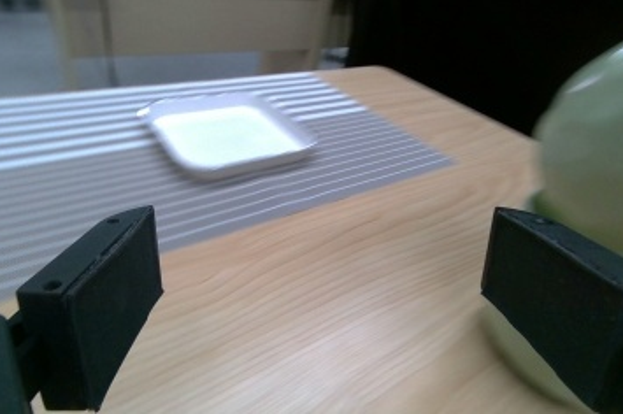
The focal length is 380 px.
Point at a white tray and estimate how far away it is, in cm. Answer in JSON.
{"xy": [227, 137], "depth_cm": 41.4}
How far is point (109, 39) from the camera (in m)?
1.419
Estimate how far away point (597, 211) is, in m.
0.161
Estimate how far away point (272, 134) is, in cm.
43.5
